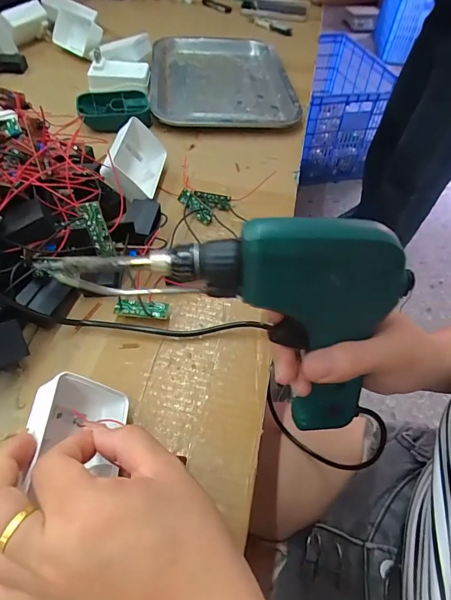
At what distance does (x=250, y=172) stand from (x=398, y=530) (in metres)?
0.400

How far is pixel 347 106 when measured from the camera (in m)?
1.649

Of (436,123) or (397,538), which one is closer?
(397,538)

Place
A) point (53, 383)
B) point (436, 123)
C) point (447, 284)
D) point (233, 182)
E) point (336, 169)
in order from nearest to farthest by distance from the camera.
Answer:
point (53, 383), point (233, 182), point (436, 123), point (447, 284), point (336, 169)

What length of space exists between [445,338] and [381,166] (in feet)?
3.730

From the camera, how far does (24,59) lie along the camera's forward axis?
1.969 feet

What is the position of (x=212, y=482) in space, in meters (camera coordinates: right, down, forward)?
(-0.008, 0.118, 0.241)

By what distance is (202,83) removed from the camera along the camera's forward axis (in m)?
0.591

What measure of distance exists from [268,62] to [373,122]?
131.9 centimetres

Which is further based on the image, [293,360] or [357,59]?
[357,59]

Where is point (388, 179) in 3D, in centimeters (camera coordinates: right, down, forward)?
(54.4, -40.3, 125.0)

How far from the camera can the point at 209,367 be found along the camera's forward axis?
0.962ft

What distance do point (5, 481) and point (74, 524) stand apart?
0.138 feet

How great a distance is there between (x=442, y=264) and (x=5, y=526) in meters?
1.775

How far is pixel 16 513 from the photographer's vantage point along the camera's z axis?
0.156 meters

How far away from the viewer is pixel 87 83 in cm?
56.5

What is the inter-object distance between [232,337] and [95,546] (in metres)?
0.187

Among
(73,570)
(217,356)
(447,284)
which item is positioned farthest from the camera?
(447,284)

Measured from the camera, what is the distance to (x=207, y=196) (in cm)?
40.3

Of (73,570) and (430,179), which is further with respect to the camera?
(430,179)

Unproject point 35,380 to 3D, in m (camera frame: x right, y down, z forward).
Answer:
(-0.141, 0.060, 0.278)

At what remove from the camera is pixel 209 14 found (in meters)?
0.901

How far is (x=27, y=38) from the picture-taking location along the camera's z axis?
688 millimetres
